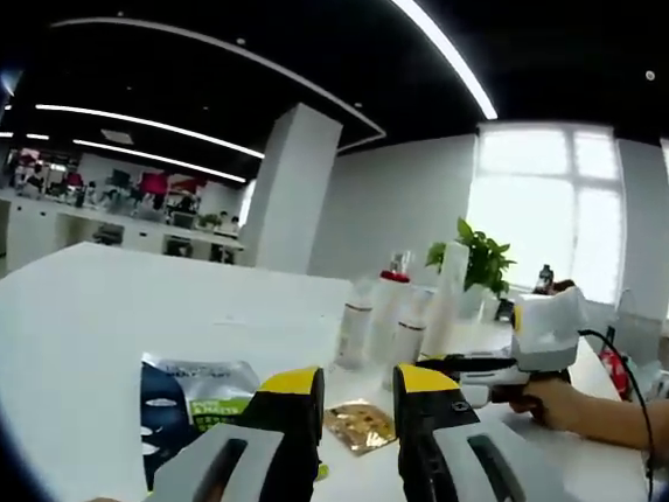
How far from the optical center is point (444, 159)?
8.628 ft

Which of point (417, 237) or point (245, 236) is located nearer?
point (417, 237)

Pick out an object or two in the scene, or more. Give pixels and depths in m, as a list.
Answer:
- green potted plant [475,262]: 0.849 m

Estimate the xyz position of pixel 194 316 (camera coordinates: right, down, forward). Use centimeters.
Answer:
(-21.2, 9.8, 32.1)

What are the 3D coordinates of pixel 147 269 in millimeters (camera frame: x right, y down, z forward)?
(-453, 42, 471)

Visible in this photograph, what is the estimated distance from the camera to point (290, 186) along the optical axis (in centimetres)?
296.2

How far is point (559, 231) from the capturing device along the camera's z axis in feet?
5.166

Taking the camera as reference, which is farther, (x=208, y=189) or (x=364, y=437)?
(x=208, y=189)

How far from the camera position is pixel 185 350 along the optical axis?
221 mm

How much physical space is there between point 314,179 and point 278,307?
9.391 ft

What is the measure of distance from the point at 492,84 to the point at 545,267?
2.219 meters

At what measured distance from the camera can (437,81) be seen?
1.994 m

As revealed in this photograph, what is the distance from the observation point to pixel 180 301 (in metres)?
0.359

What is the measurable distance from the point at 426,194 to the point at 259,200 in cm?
208.9

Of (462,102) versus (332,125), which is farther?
(332,125)

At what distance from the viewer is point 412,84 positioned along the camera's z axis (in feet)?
7.147

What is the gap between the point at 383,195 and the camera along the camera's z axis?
10.716 ft

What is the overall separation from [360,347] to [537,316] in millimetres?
216
